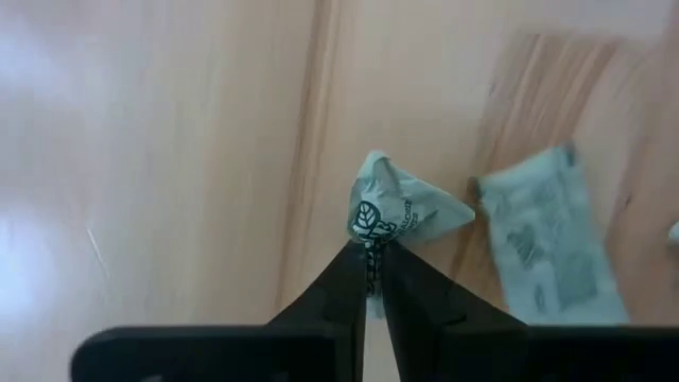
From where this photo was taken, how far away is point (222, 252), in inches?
about 4.8 in
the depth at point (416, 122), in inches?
about 4.3 in
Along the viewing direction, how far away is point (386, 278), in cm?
about 9.1 cm
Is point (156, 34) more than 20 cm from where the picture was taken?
no
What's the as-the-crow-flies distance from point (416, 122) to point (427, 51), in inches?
about 0.9 in
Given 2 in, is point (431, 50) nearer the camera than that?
no
